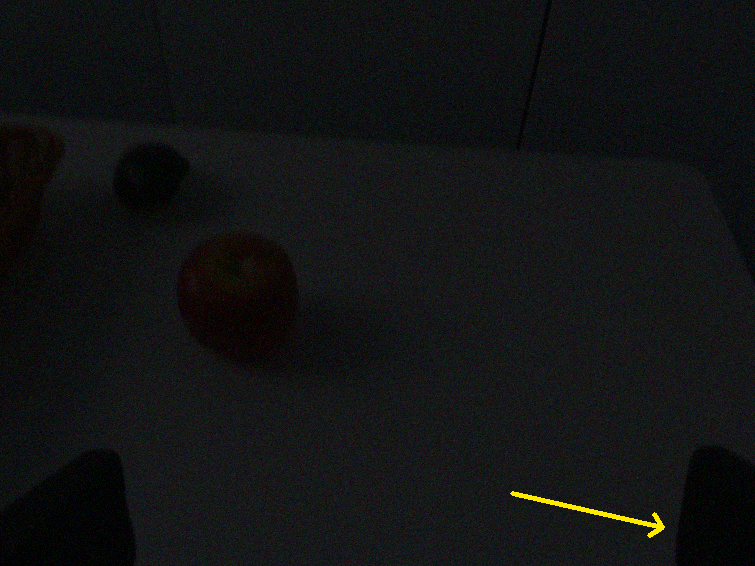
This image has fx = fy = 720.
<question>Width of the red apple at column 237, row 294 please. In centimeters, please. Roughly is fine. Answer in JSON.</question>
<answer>{"answer_cm": 8}</answer>
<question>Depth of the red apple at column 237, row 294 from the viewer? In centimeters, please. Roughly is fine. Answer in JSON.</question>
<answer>{"answer_cm": 45}</answer>
